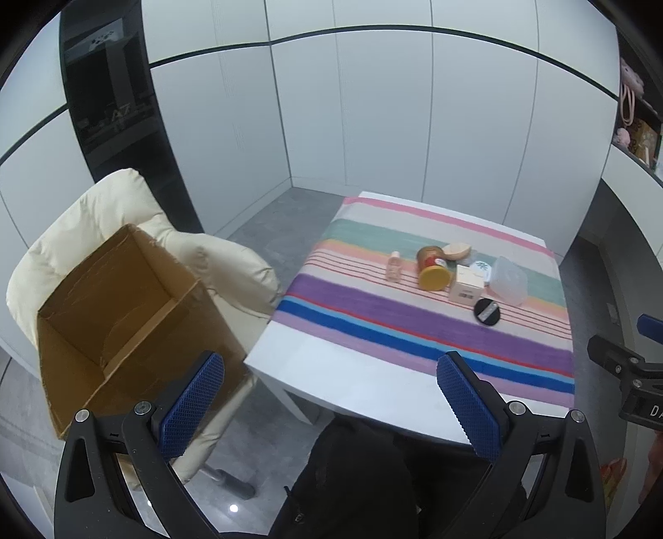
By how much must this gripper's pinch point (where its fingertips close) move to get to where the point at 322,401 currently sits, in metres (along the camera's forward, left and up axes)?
(0.195, 0.011, -0.133)

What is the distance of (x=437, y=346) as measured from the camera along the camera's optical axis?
1.172 ft

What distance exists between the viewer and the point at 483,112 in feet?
2.56

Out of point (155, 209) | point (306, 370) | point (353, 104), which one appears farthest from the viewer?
point (353, 104)

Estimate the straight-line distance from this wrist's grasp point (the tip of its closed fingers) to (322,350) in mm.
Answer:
253

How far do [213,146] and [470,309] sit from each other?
4.122 ft

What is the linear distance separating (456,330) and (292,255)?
3.104 feet

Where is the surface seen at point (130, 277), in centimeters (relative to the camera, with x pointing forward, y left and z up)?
(40.7, 41.0, 0.5)

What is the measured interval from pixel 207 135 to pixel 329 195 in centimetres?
84.7

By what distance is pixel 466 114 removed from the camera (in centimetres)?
83.3

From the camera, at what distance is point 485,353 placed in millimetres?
336

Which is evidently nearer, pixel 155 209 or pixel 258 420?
pixel 155 209

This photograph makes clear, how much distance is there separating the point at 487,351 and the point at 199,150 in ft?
4.26

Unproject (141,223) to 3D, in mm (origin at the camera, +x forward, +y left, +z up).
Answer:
(494, 469, 140)

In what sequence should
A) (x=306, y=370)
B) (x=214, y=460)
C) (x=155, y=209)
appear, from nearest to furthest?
(x=306, y=370)
(x=155, y=209)
(x=214, y=460)

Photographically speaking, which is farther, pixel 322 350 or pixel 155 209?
pixel 155 209

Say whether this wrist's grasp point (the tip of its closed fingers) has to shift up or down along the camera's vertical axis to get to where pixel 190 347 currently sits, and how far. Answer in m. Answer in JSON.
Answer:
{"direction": "down", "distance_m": 0.044}

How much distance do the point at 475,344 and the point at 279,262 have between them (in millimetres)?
981

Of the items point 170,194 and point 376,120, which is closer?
point 170,194

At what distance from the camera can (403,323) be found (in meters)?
0.39

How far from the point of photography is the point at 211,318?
27.8 cm

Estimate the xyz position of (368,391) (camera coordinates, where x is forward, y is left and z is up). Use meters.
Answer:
(0.325, -0.053, -0.152)

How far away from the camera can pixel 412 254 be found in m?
0.50

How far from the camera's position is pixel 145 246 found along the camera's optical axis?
0.36 metres

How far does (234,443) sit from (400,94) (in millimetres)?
1550

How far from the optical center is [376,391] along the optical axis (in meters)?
0.32

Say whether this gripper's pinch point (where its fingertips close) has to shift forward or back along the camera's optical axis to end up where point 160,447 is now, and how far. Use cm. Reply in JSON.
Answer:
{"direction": "back", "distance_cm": 8.0}
